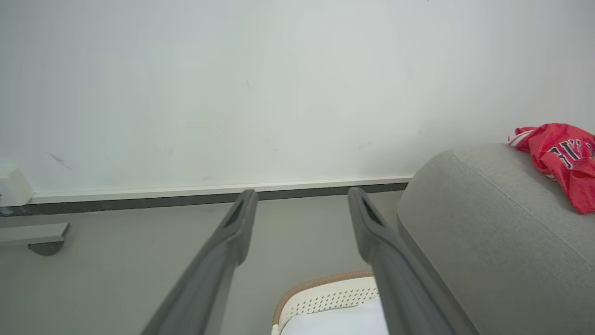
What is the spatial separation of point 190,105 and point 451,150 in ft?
2.10

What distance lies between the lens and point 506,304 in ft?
1.22

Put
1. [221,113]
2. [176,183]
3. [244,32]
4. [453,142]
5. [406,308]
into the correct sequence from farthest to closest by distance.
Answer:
[453,142]
[176,183]
[221,113]
[244,32]
[406,308]

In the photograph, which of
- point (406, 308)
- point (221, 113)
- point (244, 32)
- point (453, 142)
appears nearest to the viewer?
point (406, 308)

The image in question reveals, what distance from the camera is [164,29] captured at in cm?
44.5

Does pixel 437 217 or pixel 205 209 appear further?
pixel 205 209

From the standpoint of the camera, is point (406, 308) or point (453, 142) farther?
point (453, 142)

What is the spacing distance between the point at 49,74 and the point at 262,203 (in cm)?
60.4

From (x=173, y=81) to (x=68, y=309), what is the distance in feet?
1.79

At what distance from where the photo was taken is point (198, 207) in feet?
2.38

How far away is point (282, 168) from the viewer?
73.1cm

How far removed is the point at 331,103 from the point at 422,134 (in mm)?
373

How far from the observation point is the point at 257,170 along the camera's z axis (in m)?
0.71

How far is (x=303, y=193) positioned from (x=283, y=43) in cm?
47.5

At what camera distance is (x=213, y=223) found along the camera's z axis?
0.69 meters

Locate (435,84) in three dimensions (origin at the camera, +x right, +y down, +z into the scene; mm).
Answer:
(411, -278, 670)

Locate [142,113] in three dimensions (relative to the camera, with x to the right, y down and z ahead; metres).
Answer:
(-0.376, -0.154, 0.531)

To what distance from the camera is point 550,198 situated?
0.38 meters

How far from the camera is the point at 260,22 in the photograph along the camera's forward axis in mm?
478

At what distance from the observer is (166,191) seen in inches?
26.37

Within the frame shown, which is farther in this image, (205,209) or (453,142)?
(453,142)

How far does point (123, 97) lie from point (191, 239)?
395mm

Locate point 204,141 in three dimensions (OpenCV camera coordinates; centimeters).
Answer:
(-25.6, -9.7, 61.3)
